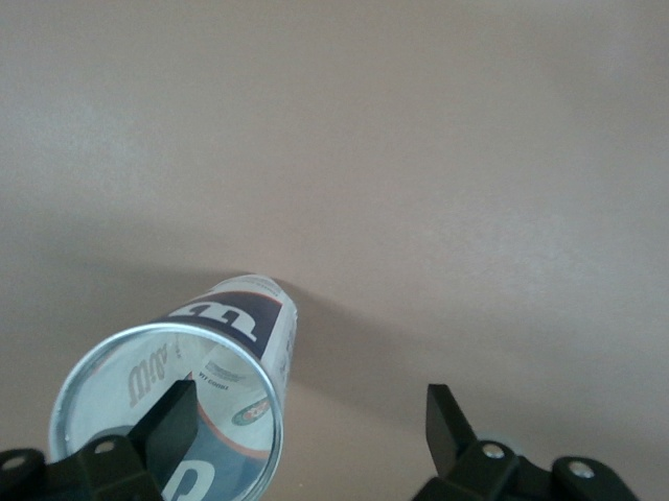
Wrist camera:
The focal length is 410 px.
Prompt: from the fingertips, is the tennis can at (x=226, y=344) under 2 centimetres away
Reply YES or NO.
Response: NO

